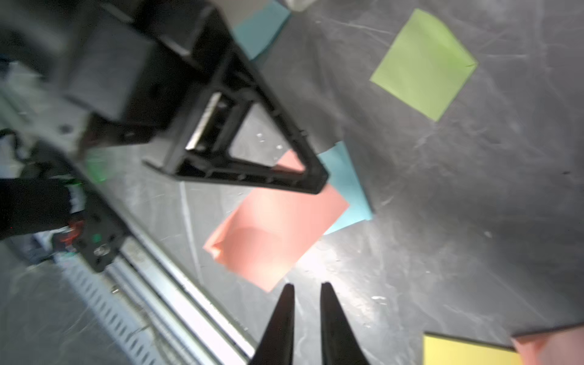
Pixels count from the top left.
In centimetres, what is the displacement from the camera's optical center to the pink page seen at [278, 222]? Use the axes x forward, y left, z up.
(12.5, 1.4, -2.5)
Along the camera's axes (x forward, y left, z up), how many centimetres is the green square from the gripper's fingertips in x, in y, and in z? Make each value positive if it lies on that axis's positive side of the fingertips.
(10.0, -11.9, 14.9)
